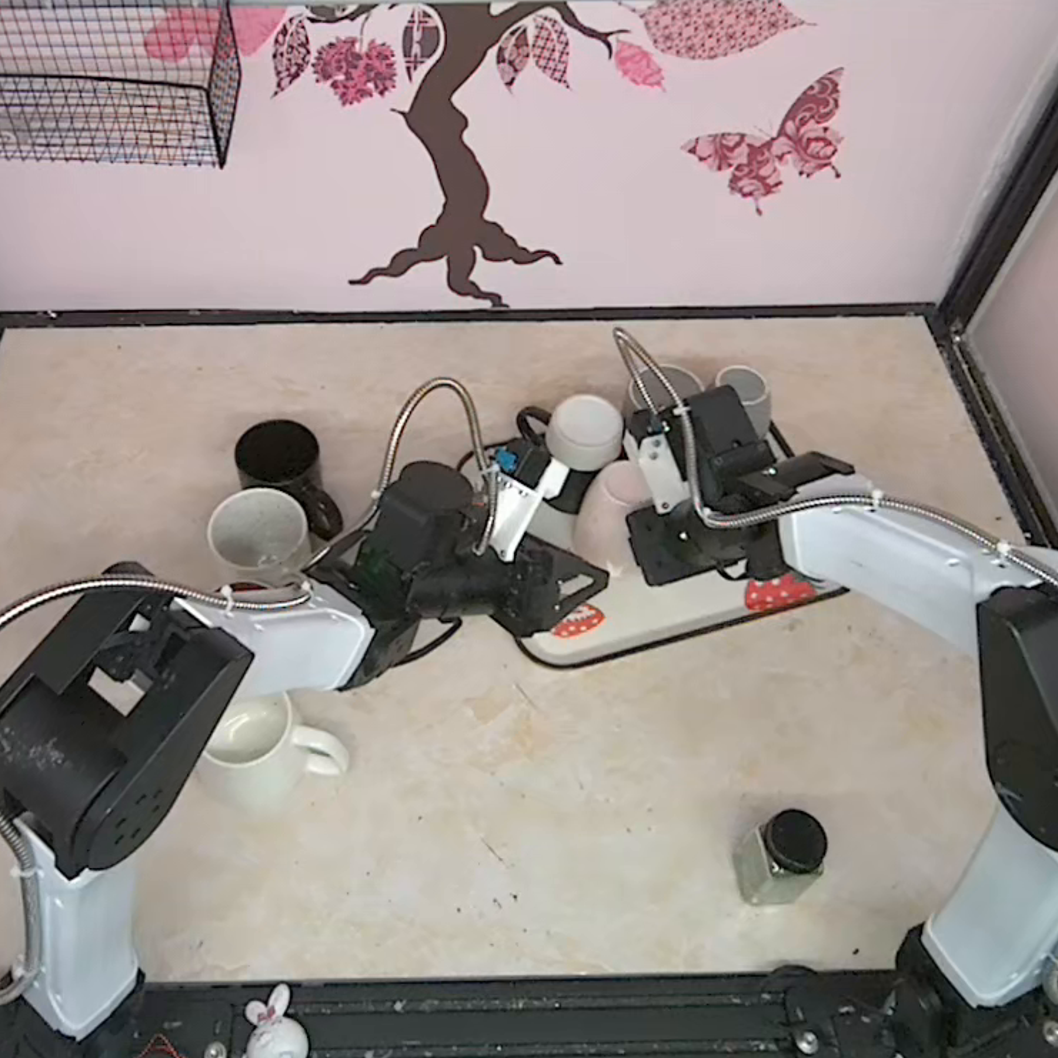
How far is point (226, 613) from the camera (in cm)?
56.6
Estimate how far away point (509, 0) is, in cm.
99.0
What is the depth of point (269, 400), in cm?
114.1
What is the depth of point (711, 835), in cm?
86.2
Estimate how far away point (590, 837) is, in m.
0.860
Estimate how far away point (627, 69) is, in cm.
105.3
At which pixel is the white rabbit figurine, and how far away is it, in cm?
(279, 1040), 73.6 cm
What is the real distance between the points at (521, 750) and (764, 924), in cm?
23.0
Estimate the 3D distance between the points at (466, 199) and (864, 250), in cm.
48.6
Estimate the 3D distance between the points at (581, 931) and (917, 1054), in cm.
23.8
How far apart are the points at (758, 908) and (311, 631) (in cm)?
46.0
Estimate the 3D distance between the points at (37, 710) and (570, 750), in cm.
52.8
